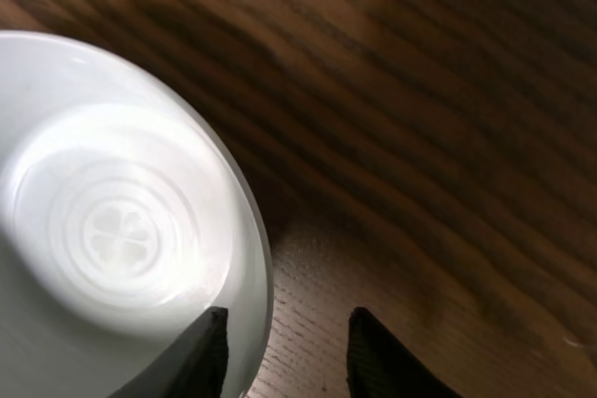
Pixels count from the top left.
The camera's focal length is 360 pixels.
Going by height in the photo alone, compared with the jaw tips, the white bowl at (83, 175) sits higher.
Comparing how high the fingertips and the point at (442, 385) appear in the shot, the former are higher.
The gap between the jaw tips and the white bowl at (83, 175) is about 9cm.
